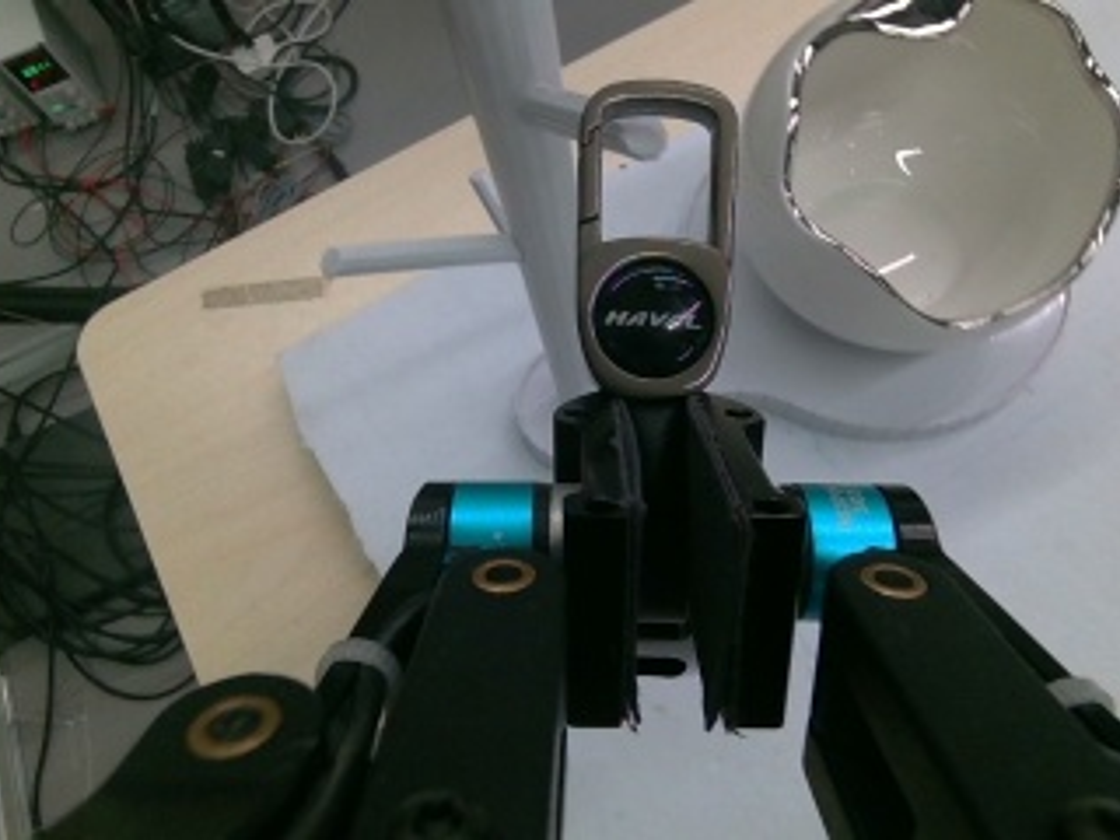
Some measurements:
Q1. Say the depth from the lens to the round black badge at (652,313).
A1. About 12.1 cm.

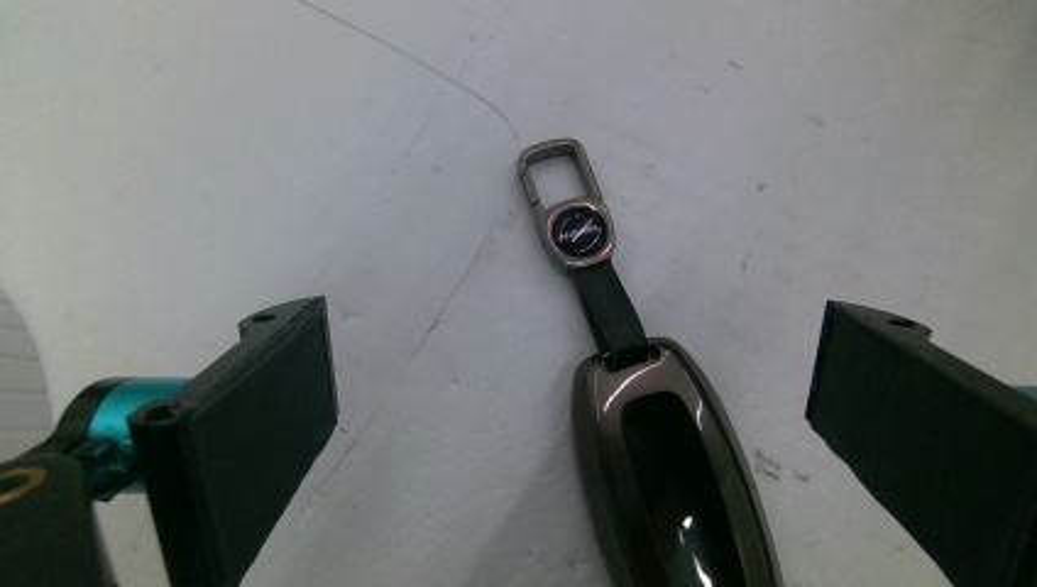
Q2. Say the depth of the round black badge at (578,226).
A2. About 15.1 cm.

